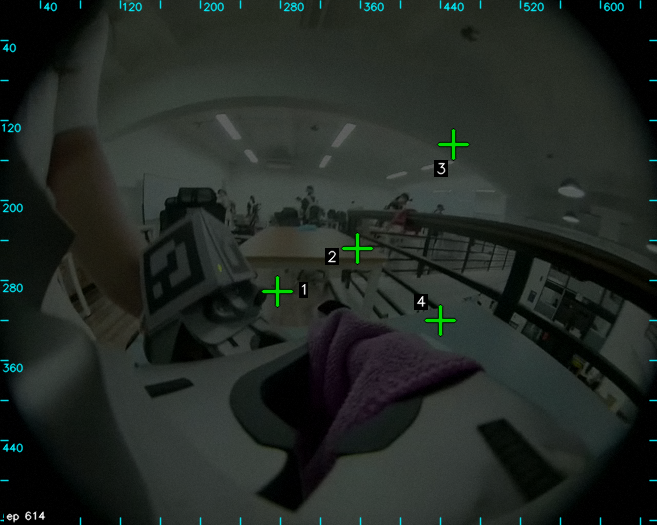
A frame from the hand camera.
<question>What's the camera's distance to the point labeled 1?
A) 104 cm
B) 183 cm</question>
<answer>B</answer>
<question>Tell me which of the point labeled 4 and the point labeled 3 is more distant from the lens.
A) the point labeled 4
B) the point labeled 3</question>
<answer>B</answer>
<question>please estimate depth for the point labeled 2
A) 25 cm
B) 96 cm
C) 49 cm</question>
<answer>B</answer>
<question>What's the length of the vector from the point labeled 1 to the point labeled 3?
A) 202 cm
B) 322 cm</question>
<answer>B</answer>
